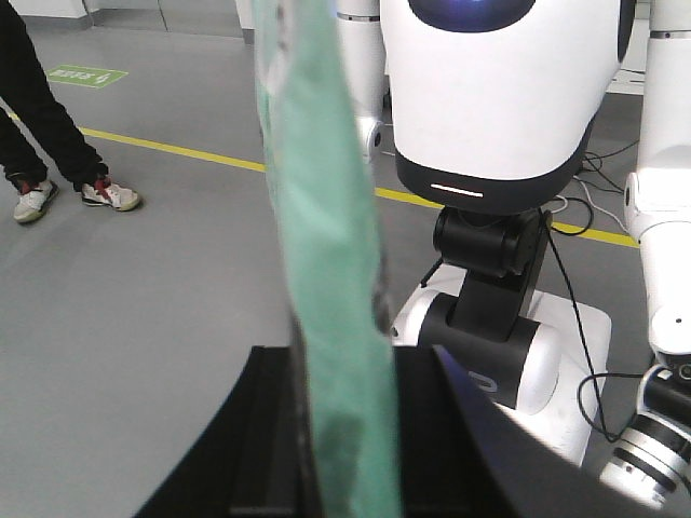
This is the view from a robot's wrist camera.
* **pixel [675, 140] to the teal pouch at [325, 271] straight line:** 0.685 m
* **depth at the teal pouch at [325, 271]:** 0.072 m
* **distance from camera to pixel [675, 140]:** 0.625 m
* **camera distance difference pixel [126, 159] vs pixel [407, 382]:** 2.646 m
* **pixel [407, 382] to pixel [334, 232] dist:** 0.042 m
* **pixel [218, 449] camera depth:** 0.084 m
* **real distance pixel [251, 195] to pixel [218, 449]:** 2.279 m
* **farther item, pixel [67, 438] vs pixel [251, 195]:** pixel [251, 195]
